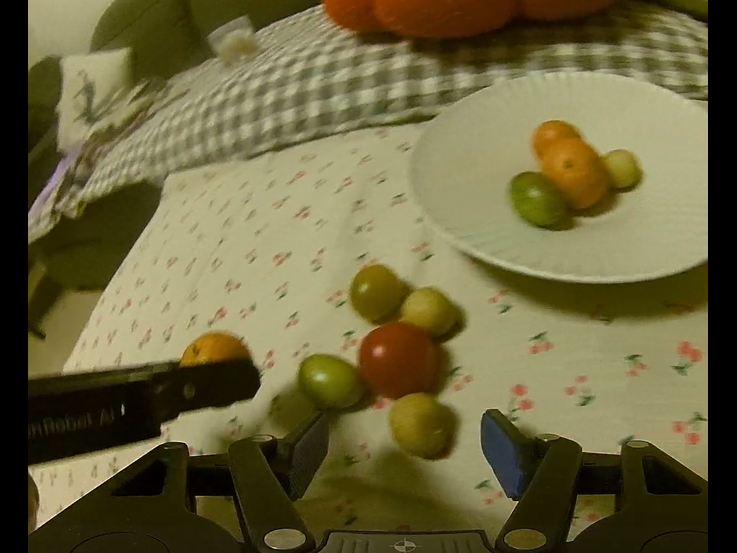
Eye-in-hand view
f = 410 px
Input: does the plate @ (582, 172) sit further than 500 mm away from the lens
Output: nope
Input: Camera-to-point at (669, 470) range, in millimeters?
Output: 61 mm
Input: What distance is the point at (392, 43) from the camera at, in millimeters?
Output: 371 mm
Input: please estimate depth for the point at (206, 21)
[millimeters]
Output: 886 mm
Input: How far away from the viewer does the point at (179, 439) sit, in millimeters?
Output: 237 mm
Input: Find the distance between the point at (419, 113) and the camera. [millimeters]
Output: 345 mm
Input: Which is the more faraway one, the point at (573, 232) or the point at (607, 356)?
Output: the point at (573, 232)
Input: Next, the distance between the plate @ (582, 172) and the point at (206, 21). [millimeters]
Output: 1086 mm
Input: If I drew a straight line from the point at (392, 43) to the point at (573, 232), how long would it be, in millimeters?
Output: 284 mm
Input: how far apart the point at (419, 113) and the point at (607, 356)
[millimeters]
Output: 265 mm
